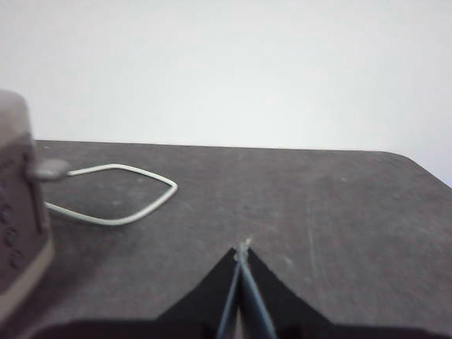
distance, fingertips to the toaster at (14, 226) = 9.2 in
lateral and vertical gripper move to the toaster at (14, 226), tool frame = left: 7.2 in, down: 2.3 in
